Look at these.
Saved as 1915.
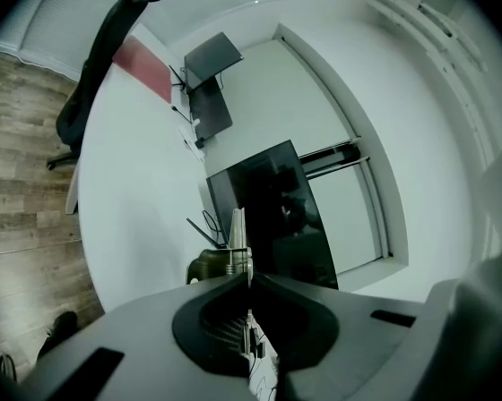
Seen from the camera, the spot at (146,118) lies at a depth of 17 in.
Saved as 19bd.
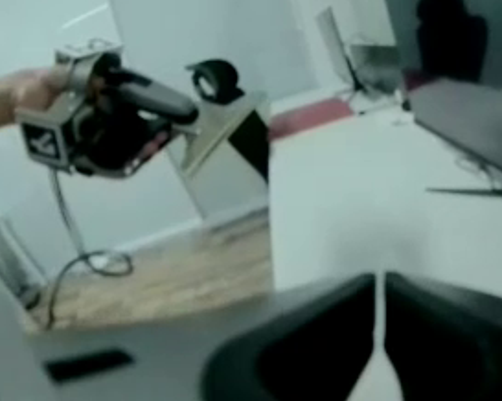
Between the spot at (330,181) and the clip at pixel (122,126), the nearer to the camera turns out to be the clip at pixel (122,126).
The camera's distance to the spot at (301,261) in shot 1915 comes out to 16 in.
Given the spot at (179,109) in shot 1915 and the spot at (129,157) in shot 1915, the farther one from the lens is the spot at (179,109) in shot 1915.
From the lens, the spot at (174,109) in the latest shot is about 12 in away.
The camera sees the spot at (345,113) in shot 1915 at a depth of 30 in.
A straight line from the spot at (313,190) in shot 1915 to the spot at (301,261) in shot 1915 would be 22 in long.
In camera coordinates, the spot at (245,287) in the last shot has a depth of 66 in.
